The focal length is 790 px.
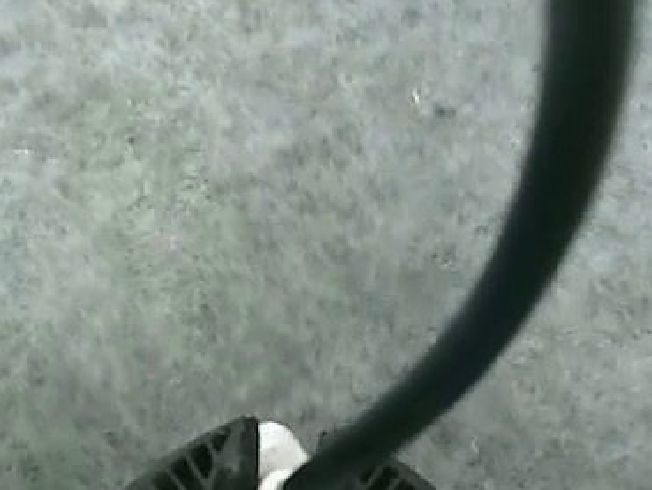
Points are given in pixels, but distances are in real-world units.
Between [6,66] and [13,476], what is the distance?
0.090 meters

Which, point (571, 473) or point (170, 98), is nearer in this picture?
point (571, 473)

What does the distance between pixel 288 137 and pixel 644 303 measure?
8.4 cm

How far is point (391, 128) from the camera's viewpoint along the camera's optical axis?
0.177 metres

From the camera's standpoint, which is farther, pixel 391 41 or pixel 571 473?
pixel 391 41

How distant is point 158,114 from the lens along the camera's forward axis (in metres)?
0.180

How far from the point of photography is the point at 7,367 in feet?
0.550

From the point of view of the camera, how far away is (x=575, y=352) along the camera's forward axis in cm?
16.4

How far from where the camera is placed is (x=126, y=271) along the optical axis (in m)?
0.171

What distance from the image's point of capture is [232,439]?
0.114 metres

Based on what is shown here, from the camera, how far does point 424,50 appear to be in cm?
18.1

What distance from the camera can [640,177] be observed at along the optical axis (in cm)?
17.2

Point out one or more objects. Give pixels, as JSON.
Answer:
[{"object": "black rubber cord", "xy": [553, 190]}]

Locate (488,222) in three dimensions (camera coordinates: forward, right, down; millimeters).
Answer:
(171, 35, -5)

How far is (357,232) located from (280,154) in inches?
0.96

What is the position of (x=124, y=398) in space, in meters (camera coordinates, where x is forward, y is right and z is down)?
(0.165, -0.042, 0.032)

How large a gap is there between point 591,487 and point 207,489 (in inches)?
3.51
